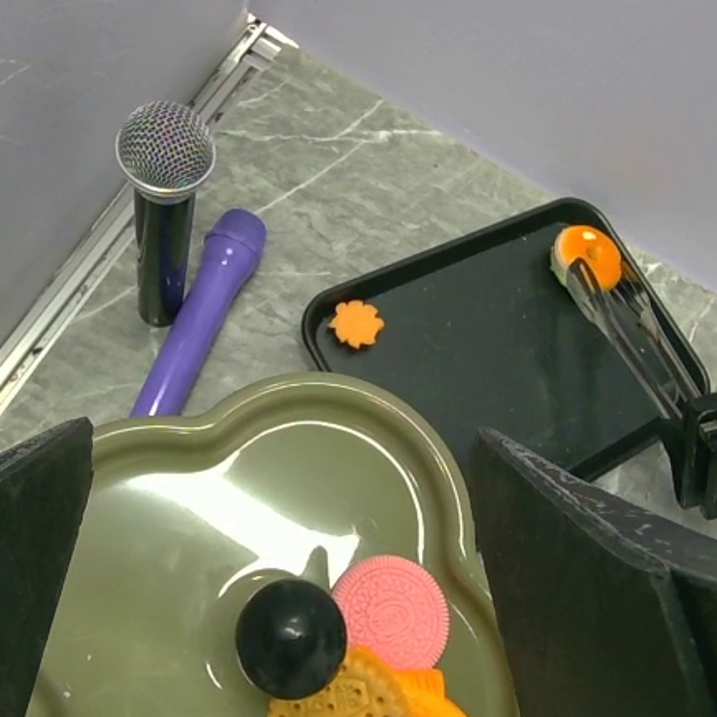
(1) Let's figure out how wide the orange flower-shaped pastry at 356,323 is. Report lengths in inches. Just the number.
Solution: 1.6
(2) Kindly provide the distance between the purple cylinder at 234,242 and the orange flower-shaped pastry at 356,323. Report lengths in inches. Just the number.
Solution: 4.8
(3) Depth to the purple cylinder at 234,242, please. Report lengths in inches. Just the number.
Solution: 20.6
